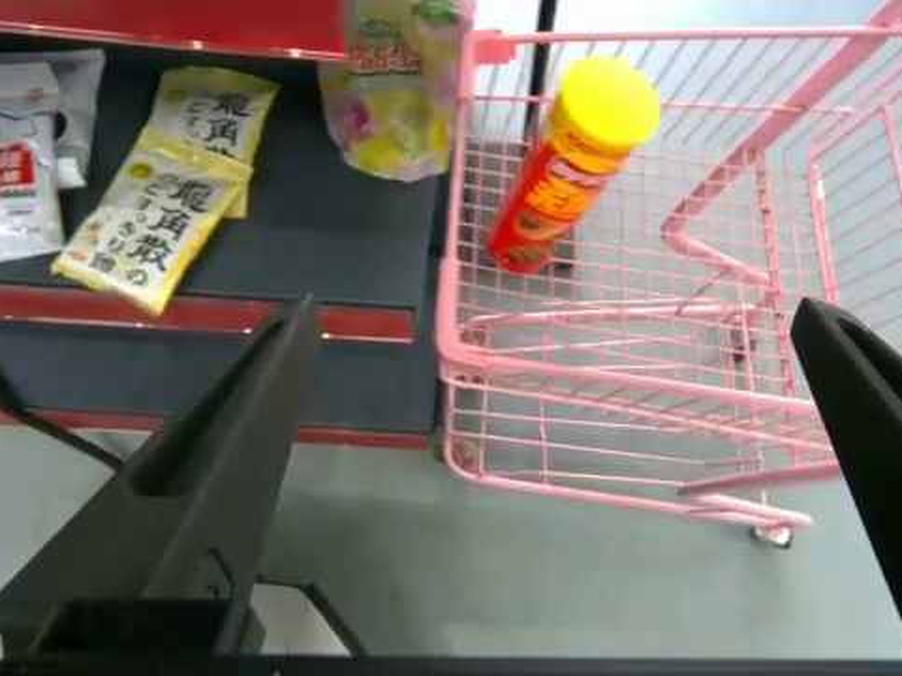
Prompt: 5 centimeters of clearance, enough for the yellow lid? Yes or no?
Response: no

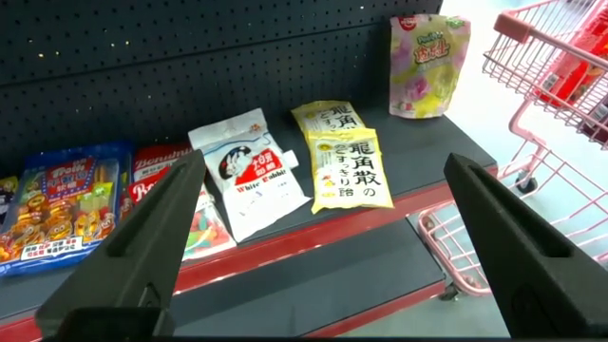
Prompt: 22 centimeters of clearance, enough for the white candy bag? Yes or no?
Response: yes

